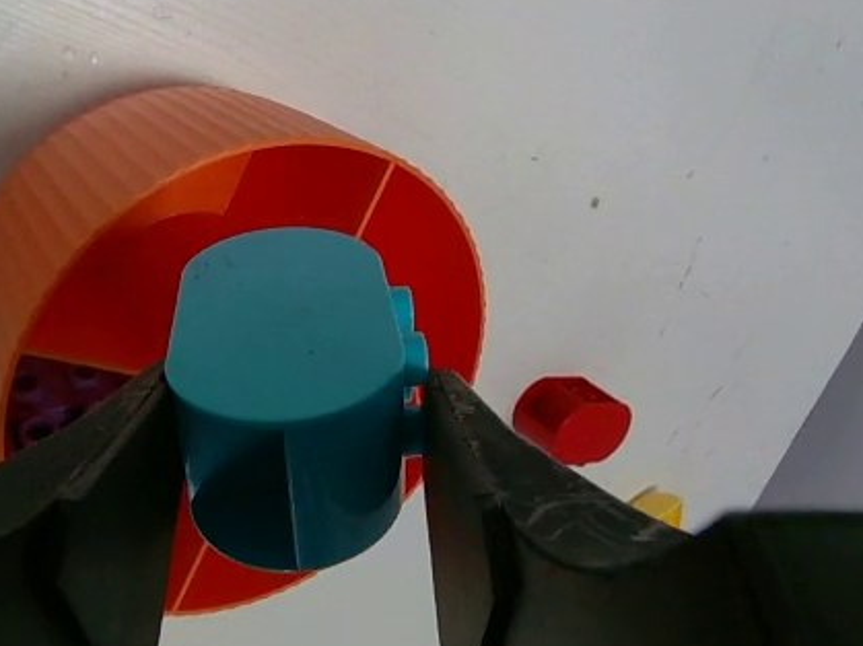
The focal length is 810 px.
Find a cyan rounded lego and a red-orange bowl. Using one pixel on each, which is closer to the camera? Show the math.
Cyan rounded lego: pixel (293, 375), depth: about 12.7 cm
Red-orange bowl: pixel (85, 190), depth: about 18.9 cm
Comparison: 12.7 < 18.9
Answer: cyan rounded lego
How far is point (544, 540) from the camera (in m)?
0.069
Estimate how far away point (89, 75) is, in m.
0.256
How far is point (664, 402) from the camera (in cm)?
53.1
